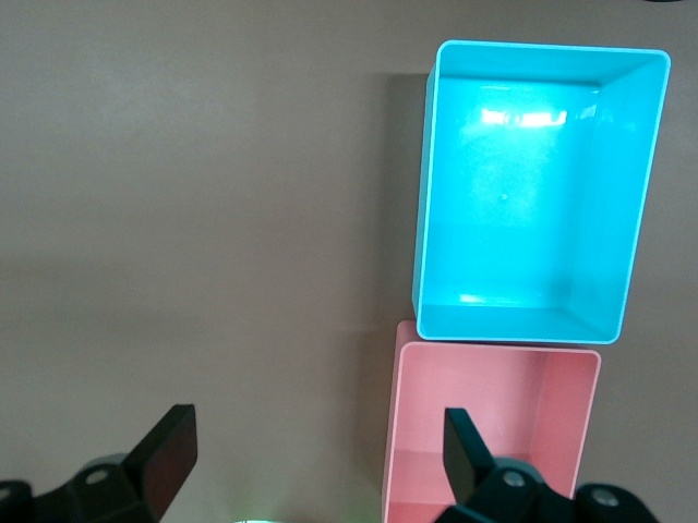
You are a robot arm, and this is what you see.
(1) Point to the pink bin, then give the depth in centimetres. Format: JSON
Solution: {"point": [556, 436], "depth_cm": 57.2}
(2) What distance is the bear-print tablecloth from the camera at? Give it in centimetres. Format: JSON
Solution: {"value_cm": null}
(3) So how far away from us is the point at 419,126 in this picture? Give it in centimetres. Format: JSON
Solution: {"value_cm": 52.8}
